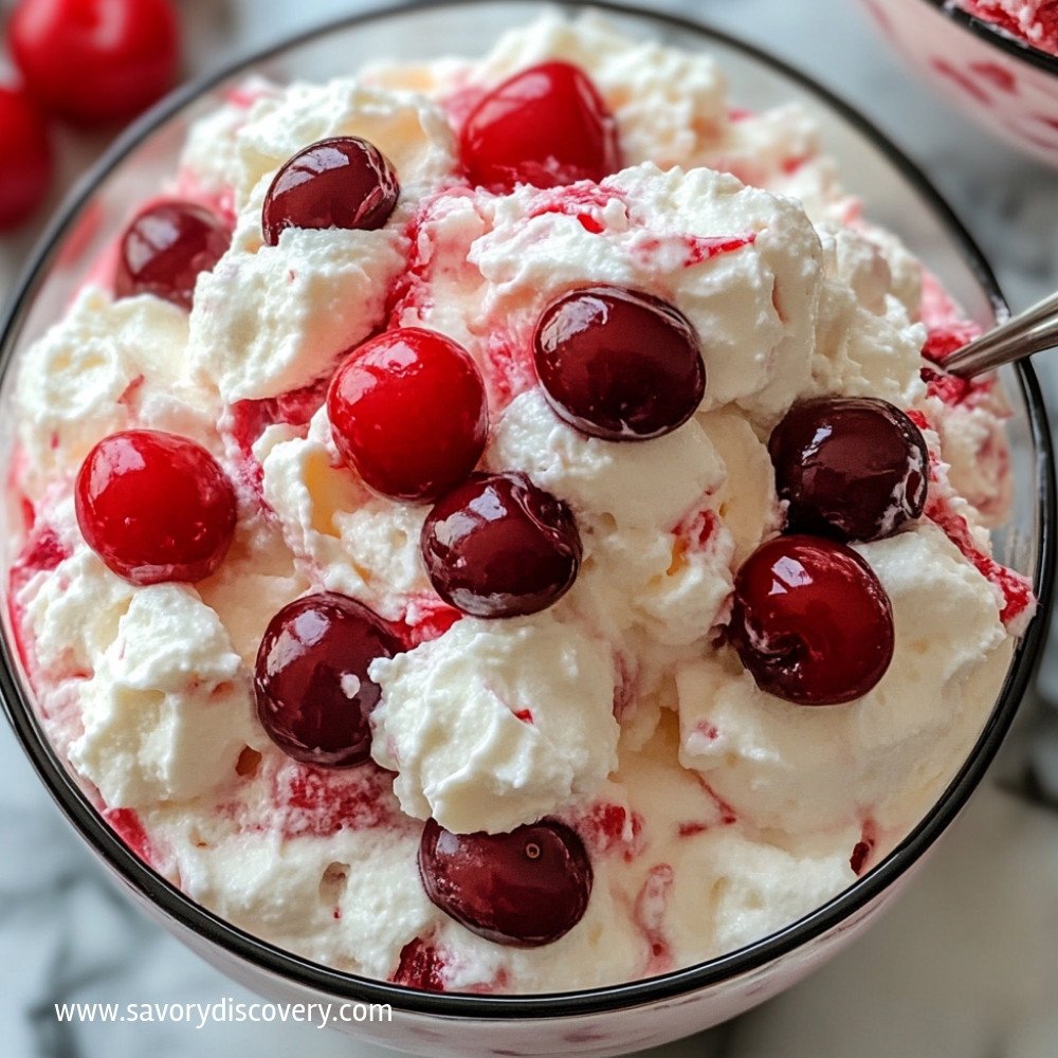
Sanity check: how long is the dark red cherry @ x=508, y=880 really?

That's around 2.2 cm.

Tell me how far into the scene the dark red cherry @ x=508, y=880 sits, measured from the camera.

Maybe 25.4 cm.

